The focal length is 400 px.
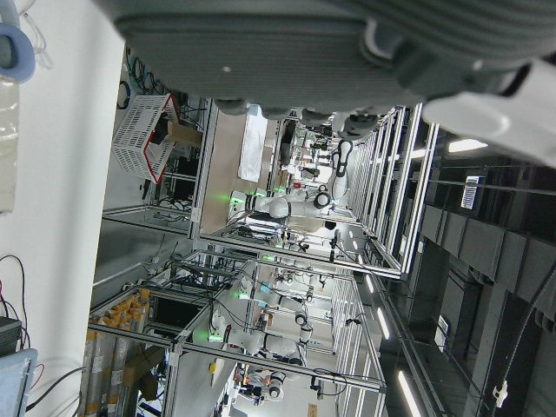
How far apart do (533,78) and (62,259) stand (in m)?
1.08

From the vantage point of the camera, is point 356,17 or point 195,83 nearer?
point 356,17

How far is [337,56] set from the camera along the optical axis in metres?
0.09

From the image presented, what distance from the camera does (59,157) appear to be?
932 mm

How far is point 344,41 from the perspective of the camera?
0.285 feet

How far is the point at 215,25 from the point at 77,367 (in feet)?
3.96

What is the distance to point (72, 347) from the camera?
3.424ft

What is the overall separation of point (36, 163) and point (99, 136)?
0.17m

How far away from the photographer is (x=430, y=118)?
10.3 cm

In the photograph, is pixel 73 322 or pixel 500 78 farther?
pixel 73 322

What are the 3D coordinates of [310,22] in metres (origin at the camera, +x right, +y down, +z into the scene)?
(0.007, -0.039, 0.084)

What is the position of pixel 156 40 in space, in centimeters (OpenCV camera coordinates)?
(-2.9, -4.0, 9.6)

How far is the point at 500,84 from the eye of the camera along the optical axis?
87 mm

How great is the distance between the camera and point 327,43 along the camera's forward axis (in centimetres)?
8.7

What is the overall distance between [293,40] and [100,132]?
3.421ft

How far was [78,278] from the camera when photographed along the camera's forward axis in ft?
3.37

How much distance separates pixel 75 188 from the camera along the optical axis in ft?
3.21

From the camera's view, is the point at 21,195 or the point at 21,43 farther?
the point at 21,195

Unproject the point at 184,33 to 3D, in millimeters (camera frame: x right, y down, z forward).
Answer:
(-22, -40, 92)

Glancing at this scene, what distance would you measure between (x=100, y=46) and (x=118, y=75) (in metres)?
0.08

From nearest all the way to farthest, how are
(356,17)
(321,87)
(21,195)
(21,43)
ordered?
(356,17), (321,87), (21,43), (21,195)

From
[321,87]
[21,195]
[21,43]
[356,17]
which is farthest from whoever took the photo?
[21,195]

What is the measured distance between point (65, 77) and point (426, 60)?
3.313 ft
